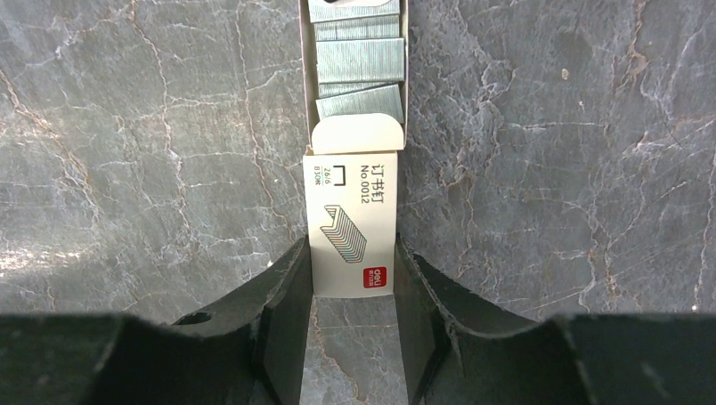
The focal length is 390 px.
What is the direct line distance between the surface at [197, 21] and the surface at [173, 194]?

0.064 metres or so.

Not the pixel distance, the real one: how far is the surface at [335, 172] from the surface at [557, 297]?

0.108 metres

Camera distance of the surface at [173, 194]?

Depth: 0.149 metres.

